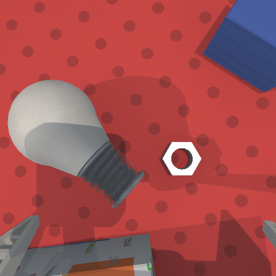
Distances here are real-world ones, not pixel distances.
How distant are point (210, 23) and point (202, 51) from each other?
1.8 cm

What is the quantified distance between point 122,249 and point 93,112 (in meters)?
0.074

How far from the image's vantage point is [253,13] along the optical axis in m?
0.121

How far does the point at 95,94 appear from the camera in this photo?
16.8cm

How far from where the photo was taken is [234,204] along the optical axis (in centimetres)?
16.2

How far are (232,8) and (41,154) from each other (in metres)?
0.112

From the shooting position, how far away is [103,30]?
0.170 m

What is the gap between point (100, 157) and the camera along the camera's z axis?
0.436 ft

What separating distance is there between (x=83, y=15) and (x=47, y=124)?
0.293 feet

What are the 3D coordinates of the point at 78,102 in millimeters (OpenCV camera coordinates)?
(-29, -18, 130)

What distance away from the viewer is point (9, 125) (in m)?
0.128

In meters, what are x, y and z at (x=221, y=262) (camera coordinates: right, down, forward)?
(0.050, 0.075, 0.160)

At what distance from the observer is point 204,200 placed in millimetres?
163

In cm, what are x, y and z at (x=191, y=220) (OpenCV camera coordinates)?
(3.3, 5.0, 16.2)

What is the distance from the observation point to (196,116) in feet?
0.544

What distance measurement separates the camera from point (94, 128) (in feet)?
0.436
